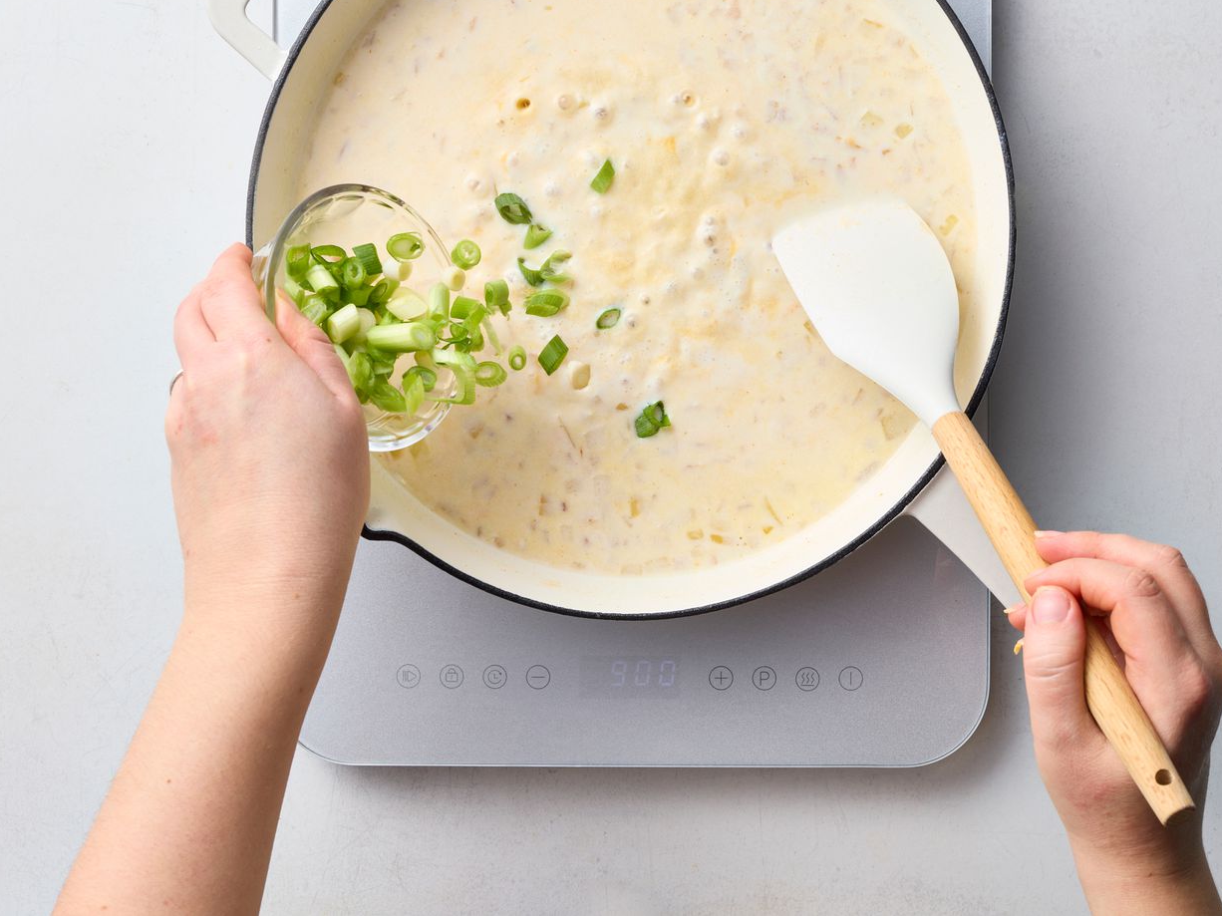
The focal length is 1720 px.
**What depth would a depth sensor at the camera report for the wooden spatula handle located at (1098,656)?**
around 57.3cm

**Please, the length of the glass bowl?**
around 10.2cm

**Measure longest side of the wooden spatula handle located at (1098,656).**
around 15.3cm

